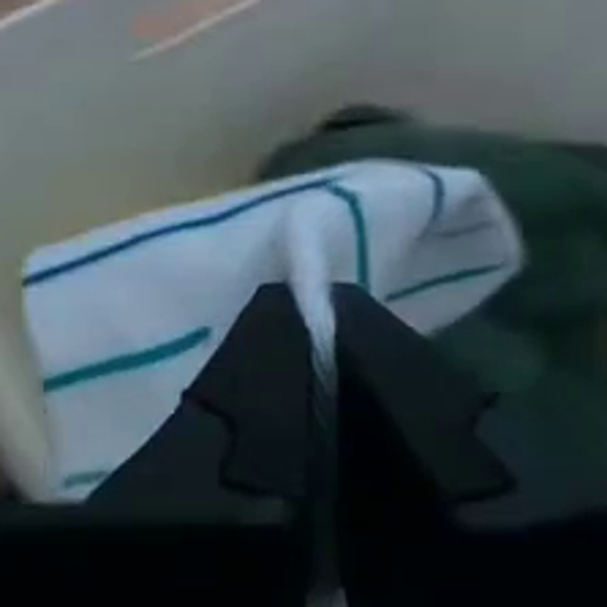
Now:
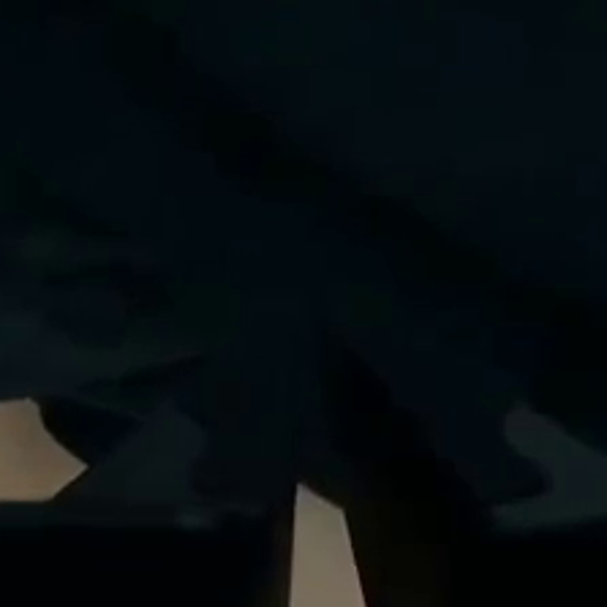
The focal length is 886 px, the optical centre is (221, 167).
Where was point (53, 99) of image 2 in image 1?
out of view
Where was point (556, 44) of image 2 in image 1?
out of view
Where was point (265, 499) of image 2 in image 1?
on the gripper
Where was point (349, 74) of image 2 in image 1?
out of view
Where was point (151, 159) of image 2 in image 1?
out of view
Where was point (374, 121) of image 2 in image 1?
out of view
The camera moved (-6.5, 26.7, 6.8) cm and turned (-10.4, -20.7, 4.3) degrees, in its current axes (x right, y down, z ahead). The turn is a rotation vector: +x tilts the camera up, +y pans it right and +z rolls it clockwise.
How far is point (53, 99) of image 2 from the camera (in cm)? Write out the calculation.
Match in image 1: out of view, so can't triangulate
Estimated depth ≈ 25.6 cm
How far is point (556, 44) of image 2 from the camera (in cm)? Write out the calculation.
Match in image 1: out of view, so can't triangulate
Estimated depth ≈ 23.7 cm
